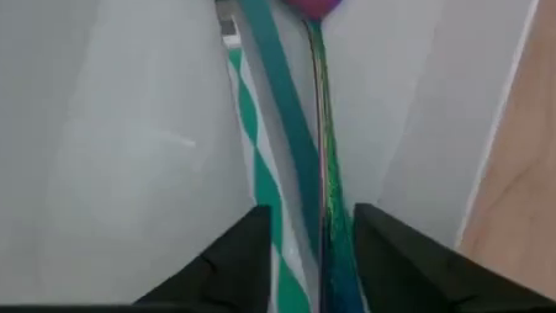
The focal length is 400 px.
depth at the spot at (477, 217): 15.8 cm.
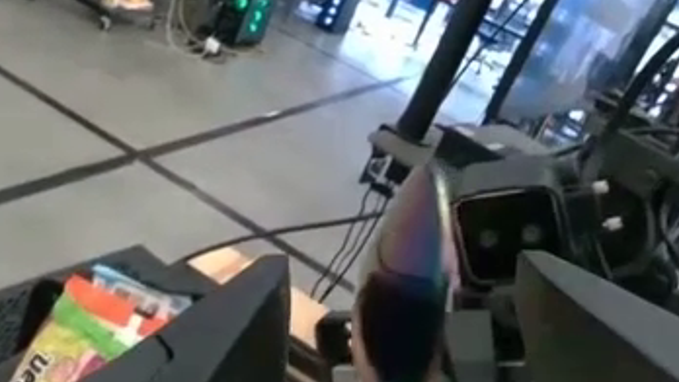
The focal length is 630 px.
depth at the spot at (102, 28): 397.0 cm.
